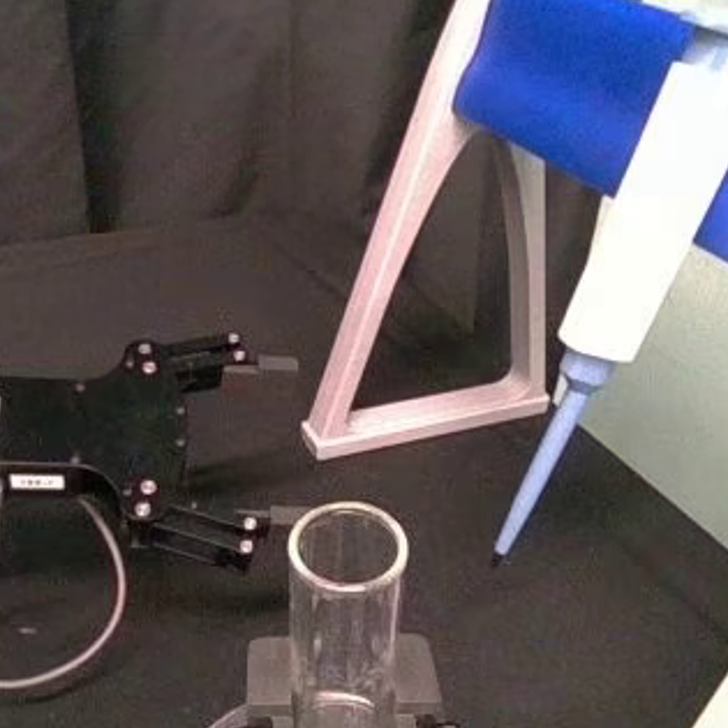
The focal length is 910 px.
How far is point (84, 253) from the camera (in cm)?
75.4
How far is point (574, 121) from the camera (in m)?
0.376
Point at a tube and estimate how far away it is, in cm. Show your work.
Position in the image: (350, 548)
Opposite edges: (292, 676), (391, 676)
Apparent span = 391 - 292 = 99 px
Physical span ≈ 1.5 cm
Depth = focal length × physical span / apparent span = 910 × 1.5 / 99 = 13.8 cm
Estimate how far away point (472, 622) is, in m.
0.442
